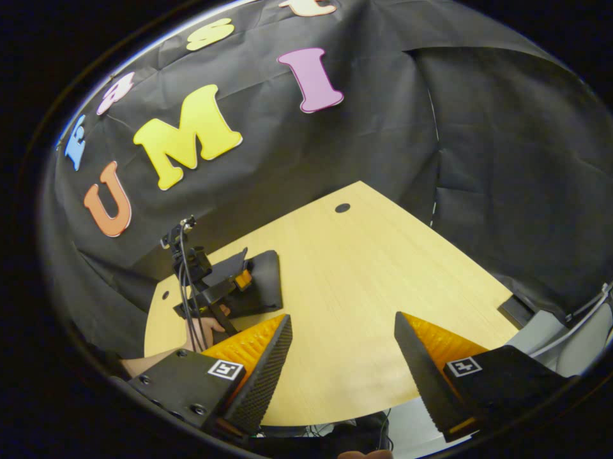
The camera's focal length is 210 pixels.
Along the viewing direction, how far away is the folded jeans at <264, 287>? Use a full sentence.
The camera sees the folded jeans at <264, 287> at a depth of 44.4 centimeters.
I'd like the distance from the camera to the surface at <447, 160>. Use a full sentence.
From where the picture was taken, the surface at <447, 160> is about 62.0 centimeters away.
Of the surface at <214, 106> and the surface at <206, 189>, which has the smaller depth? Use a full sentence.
Of the surface at <214, 106> and the surface at <206, 189>, the camera is closer to the surface at <214, 106>.
